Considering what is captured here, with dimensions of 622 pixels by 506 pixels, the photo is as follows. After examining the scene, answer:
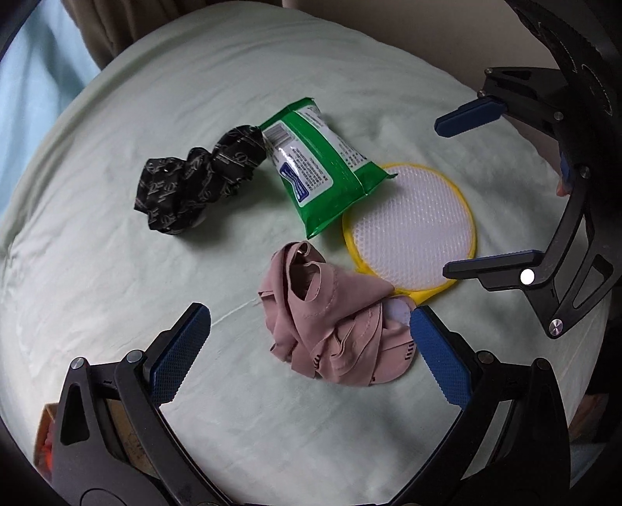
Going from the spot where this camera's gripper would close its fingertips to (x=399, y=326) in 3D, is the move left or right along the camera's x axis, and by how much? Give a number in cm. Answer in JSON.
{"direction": "right", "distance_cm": 5.2}

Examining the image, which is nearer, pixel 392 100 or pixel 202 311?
pixel 202 311

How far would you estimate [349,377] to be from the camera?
123mm

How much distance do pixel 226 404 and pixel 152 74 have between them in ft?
1.456

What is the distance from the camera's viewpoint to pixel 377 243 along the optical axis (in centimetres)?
15.5

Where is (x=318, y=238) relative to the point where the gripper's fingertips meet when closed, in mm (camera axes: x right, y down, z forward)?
(6, -36, 40)

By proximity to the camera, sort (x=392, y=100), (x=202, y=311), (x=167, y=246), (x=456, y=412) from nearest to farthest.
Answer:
1. (x=202, y=311)
2. (x=456, y=412)
3. (x=167, y=246)
4. (x=392, y=100)

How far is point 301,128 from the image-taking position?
0.157m

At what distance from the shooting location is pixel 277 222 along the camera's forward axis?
0.577 ft

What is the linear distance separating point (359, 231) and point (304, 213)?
0.038 meters

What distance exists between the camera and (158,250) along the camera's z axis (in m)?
0.173

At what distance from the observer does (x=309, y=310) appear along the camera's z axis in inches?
4.64

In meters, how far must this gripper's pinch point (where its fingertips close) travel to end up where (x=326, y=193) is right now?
0.067

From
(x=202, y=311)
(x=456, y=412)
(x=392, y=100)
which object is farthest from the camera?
(x=392, y=100)

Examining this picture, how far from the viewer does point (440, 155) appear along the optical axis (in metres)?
0.183

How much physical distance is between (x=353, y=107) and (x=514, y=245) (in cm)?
19.7

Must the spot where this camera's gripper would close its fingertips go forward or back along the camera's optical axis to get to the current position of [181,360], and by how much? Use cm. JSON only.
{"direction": "back", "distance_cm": 5.4}

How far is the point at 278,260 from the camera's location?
128mm

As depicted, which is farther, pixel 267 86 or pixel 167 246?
pixel 267 86

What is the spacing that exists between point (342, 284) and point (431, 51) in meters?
0.513

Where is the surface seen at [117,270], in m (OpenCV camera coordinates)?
(-0.181, 0.028, 0.169)

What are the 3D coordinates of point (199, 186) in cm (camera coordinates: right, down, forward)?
(-8.0, -3.9, 15.5)

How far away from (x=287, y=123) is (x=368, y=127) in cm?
7.8

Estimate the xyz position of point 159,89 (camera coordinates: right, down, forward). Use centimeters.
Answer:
(-21.4, -21.3, 23.7)

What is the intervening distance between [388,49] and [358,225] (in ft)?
0.908

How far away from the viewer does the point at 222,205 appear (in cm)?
18.2

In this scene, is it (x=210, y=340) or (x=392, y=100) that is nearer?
(x=210, y=340)
